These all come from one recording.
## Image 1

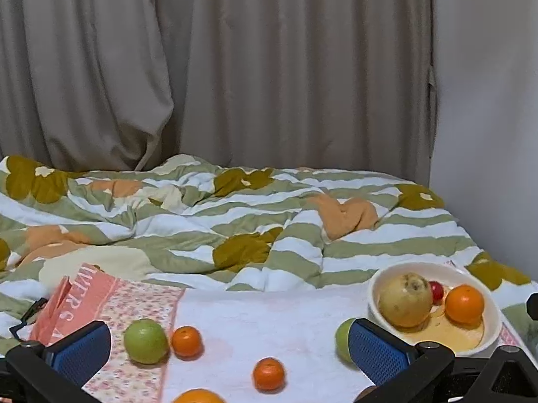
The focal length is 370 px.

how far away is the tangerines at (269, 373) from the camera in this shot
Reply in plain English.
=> I'd estimate 0.370 metres.
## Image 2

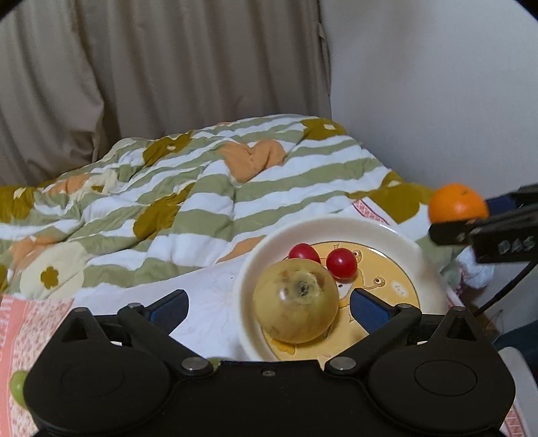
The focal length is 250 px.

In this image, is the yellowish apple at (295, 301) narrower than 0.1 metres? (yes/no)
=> Yes
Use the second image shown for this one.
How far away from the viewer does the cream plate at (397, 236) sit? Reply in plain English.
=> Looks like 0.249 metres.
